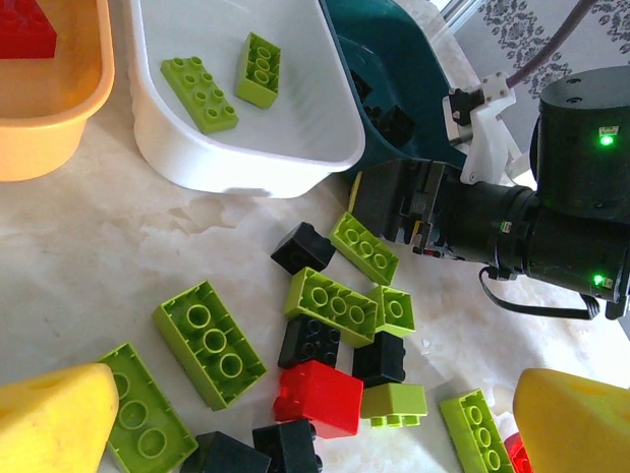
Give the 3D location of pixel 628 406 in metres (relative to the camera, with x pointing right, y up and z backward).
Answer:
(0.057, -0.031, -0.072)

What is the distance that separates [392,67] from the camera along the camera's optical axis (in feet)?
1.634

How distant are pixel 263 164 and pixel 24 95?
14.7 centimetres

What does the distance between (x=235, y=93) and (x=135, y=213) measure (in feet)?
0.470

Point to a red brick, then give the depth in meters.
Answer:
(319,398), 0.223 meters

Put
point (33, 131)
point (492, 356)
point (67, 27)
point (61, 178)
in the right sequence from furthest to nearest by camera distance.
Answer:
point (492, 356) → point (67, 27) → point (61, 178) → point (33, 131)

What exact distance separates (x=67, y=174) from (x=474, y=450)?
328 mm

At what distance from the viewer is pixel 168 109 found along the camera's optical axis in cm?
21.1

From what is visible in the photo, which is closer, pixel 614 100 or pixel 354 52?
pixel 614 100

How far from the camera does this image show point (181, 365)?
0.220 metres

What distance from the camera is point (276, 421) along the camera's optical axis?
0.235 meters

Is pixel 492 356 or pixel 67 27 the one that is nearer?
pixel 67 27

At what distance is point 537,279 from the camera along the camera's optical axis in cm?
25.6

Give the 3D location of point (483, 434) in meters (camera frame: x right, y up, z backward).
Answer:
(0.128, -0.150, -0.299)

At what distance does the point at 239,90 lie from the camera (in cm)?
33.0

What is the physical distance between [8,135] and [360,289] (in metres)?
0.243

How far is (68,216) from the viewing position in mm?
223

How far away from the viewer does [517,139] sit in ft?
2.440
